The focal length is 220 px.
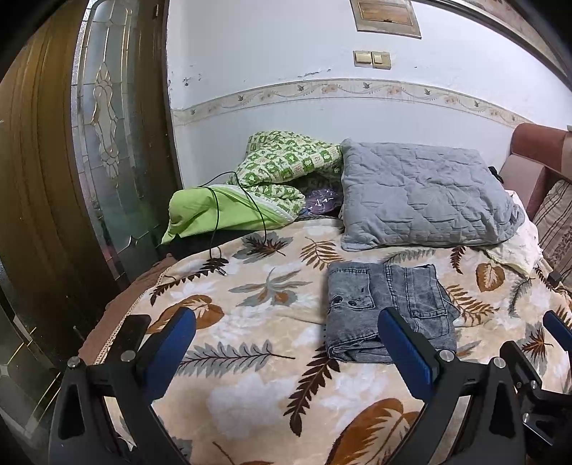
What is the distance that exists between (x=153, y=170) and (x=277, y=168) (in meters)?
0.684

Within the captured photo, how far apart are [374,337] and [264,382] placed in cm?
16.7

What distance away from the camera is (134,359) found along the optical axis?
0.189 ft

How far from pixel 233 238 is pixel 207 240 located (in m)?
0.076

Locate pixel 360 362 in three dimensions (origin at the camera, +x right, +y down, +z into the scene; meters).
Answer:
(0.112, 0.194, 0.277)

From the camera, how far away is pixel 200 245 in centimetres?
58.4

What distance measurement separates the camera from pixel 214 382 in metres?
0.256

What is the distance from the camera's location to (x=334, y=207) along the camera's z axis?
79.2 cm

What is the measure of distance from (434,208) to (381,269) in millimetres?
291

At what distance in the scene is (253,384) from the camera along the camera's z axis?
0.254 metres

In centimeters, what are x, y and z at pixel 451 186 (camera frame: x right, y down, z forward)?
(51.4, -15.1, 53.6)

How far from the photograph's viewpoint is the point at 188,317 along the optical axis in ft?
0.322

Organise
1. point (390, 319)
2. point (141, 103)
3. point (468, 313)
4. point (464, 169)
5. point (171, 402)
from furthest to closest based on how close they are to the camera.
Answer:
point (141, 103), point (464, 169), point (468, 313), point (171, 402), point (390, 319)

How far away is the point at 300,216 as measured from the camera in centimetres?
75.3

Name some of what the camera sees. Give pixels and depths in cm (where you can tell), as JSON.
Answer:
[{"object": "grey quilted pillow", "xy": [423, 200], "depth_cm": 53.9}, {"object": "wooden door", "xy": [71, 143]}, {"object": "green patterned quilt", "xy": [272, 179], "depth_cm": 68.7}, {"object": "black cable", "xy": [218, 212]}]

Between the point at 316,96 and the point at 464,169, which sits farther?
the point at 316,96

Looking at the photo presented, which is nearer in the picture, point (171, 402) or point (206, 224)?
point (171, 402)

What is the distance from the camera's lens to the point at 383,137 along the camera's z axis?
2.884ft
